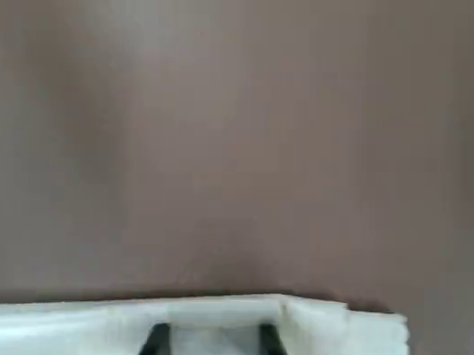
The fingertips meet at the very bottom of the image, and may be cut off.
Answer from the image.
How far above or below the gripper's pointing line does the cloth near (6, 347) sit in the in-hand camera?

The cloth is 1 cm down.

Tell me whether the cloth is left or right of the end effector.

Left.

